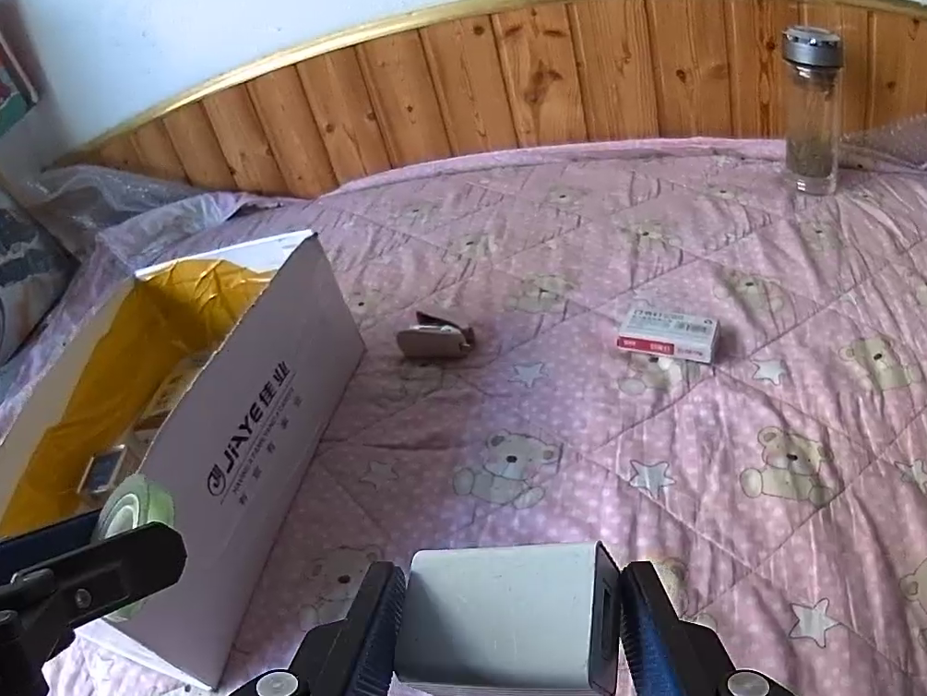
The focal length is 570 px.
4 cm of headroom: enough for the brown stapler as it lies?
yes

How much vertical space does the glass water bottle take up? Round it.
18 cm

